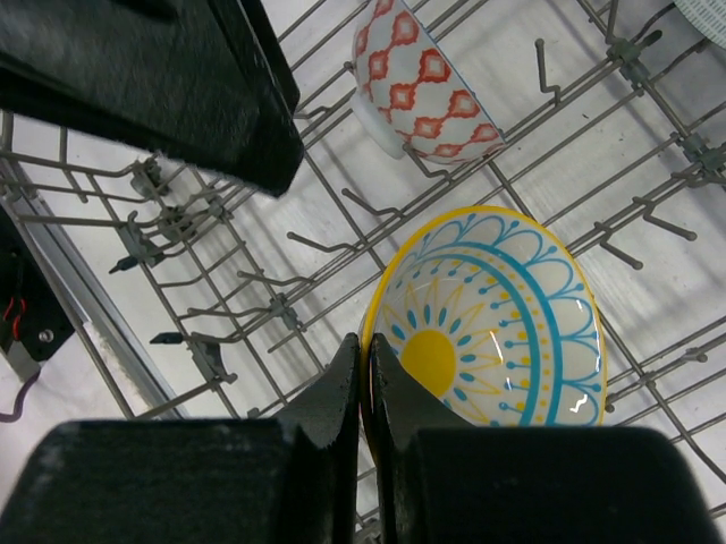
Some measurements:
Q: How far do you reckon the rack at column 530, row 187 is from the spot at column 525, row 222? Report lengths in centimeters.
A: 18 centimeters
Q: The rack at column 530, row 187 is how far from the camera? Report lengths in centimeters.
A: 33 centimeters
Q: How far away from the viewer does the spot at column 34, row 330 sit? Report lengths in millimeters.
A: 465 millimeters
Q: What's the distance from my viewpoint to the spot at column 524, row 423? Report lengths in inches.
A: 8 inches
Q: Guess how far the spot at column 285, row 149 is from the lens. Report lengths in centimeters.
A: 9 centimeters
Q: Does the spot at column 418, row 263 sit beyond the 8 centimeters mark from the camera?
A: Yes
